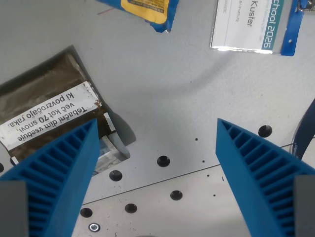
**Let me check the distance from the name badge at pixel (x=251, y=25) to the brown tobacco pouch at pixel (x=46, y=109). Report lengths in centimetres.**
approx 26.3 centimetres

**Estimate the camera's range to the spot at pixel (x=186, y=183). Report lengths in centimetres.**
The spot at pixel (x=186, y=183) sits about 42.7 centimetres away.

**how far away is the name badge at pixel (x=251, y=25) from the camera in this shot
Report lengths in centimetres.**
Estimated at 33.8 centimetres.

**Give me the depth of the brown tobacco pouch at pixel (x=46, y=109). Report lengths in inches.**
Approximately 14.7 inches.

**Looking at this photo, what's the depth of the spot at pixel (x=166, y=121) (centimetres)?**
Estimated at 38.7 centimetres.

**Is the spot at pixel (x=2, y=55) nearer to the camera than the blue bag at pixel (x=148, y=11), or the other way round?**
The blue bag at pixel (x=148, y=11) is the nearer one.

